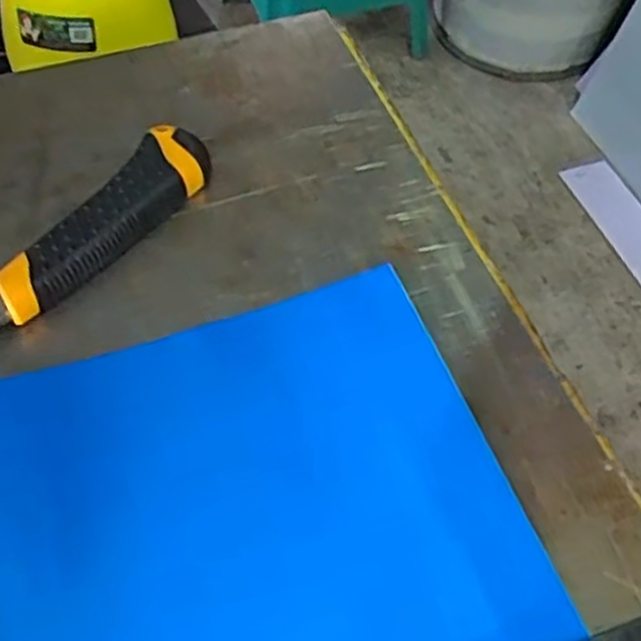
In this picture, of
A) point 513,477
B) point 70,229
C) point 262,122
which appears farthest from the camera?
point 262,122

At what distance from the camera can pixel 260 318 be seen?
37.3cm

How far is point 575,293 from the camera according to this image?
1346mm

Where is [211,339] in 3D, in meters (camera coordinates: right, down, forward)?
(-0.050, 0.009, 0.364)

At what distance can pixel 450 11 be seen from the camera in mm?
1633

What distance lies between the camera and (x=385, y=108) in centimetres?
46.3

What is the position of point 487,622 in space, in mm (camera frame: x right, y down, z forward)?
(63, 113, 301)

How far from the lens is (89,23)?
585mm

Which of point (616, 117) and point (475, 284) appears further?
point (616, 117)

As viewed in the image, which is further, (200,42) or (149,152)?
(200,42)

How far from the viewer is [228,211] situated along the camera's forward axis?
1.352 ft

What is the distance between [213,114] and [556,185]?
1193 millimetres

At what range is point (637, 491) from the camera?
0.34 m

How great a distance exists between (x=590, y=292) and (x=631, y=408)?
223mm

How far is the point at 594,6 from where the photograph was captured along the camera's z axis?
155.8 centimetres

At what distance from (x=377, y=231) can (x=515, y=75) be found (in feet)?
4.61

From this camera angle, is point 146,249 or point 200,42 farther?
point 200,42

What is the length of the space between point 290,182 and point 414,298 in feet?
0.32

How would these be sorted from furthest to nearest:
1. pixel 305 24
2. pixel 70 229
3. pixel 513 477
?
pixel 305 24 > pixel 70 229 > pixel 513 477

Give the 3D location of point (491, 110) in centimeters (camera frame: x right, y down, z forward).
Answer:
(34.8, -42.9, 160.0)

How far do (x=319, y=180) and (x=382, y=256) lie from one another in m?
0.06

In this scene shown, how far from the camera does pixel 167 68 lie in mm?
474

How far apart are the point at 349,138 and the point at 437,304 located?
4.74 inches
